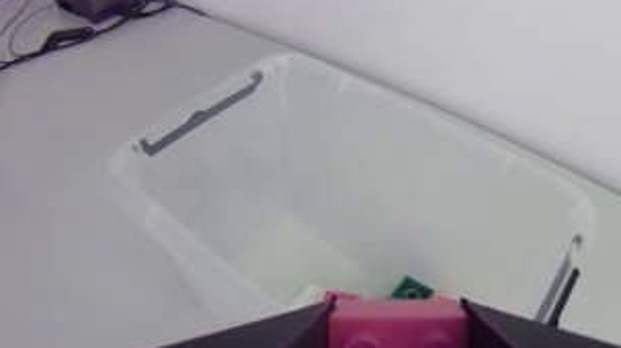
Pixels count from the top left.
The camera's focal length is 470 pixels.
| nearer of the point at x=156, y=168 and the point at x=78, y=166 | the point at x=156, y=168 |
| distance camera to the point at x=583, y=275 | 421 millimeters |
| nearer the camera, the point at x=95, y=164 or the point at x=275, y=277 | the point at x=275, y=277 |
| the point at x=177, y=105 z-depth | 652 millimeters |
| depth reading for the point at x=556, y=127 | 539 millimeters |
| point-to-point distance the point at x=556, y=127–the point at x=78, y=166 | 627 millimeters |
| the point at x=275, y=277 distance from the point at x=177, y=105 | 331 millimeters |
